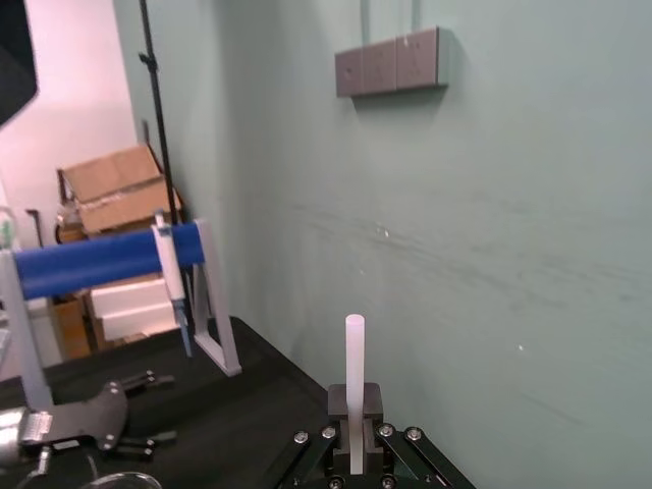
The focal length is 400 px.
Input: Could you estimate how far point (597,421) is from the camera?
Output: 59.9 cm
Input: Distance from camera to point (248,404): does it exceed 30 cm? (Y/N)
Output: Y
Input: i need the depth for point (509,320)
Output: 68.1 cm
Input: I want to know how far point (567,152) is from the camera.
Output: 55.8 cm
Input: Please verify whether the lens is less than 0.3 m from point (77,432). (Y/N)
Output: N
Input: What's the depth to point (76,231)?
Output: 191.6 cm
